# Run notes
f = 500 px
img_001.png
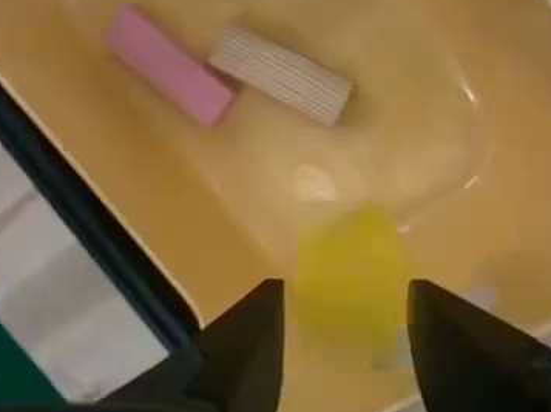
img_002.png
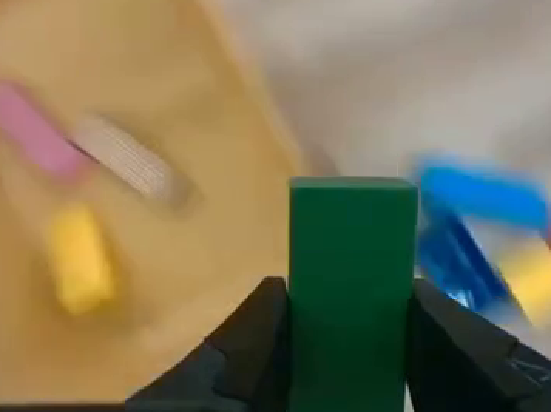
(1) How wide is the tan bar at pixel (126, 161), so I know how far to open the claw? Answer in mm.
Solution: 25
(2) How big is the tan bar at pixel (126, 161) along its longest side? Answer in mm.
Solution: 83
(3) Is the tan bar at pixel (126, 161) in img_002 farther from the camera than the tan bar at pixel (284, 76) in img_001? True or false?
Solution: true
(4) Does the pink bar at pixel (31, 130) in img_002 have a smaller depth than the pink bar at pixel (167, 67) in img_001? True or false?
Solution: false
